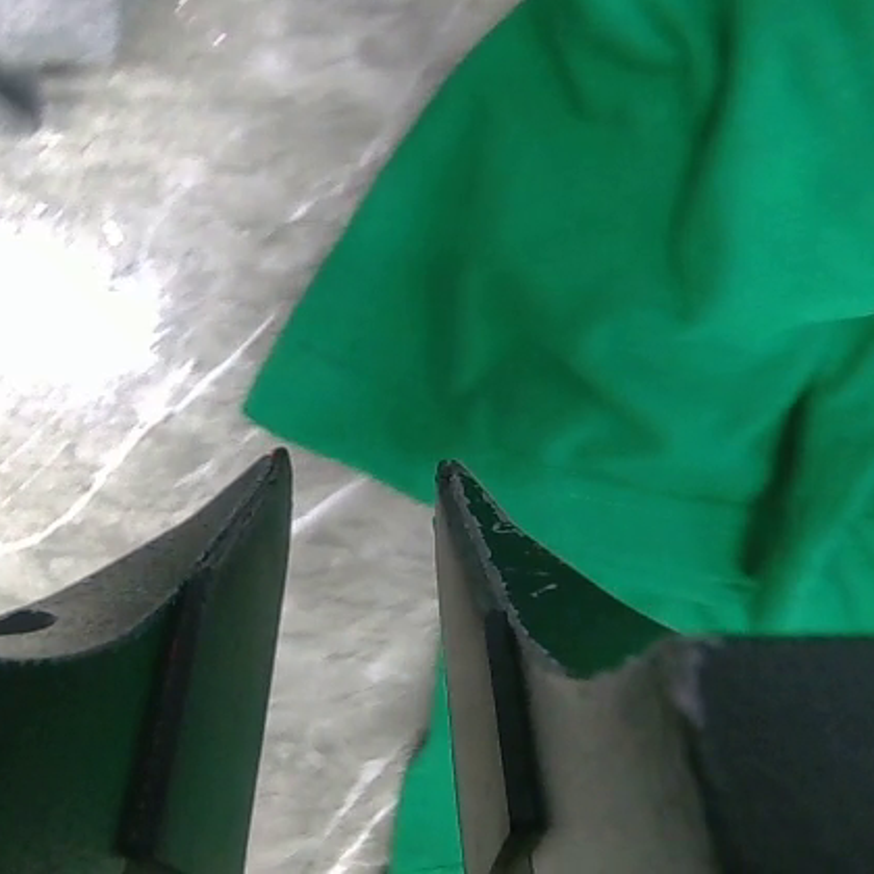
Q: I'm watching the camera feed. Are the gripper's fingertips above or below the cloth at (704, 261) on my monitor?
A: In the image, the gripper's fingertips are below the cloth at (704, 261).
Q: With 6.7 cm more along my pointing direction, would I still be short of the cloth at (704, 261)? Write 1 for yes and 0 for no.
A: 0
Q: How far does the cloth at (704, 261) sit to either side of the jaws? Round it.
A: I'd say 6 cm right.
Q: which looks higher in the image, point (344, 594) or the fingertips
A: The fingertips are higher in the image.
